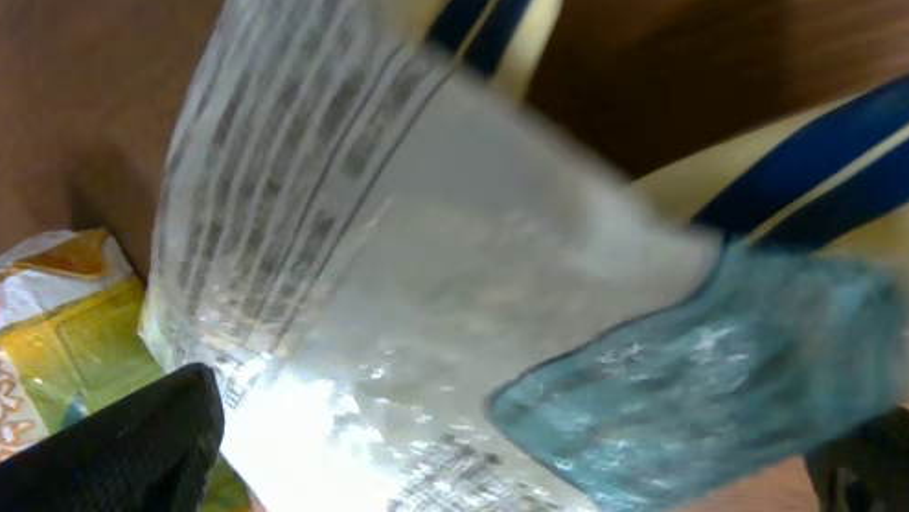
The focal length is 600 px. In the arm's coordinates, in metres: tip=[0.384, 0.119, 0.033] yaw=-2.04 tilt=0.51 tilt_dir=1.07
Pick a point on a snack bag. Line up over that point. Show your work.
Snack bag: at (41, 319)
Spot straight below the gripper: (506, 397)
Error right in the image ~ -0.192 m
Error up in the image ~ -0.061 m (as if seen from straight overhead; perspective puts the point's pixel above the landing spot)
Image right, in the arm's axes = (cos(yaw), sin(yaw)) = (cos(-2.04), sin(-2.04)) = (-0.452, -0.892)
Image up, in the arm's axes = (-sin(yaw), cos(yaw)) = (0.892, -0.452)
Move = error right * image right + error up * image up = -0.192 * (-0.452, -0.892) + (-0.061) * (0.892, -0.452) = (0.032, 0.199) m
Goal = tip + move = (0.384, 0.119) + (0.032, 0.199) = (0.416, 0.318) m
Length of the move = sqrt(0.032**2 + 0.199**2) = 0.202 m
Already lined up (within 0.02 m)? 0.202 >= 0.02, so no
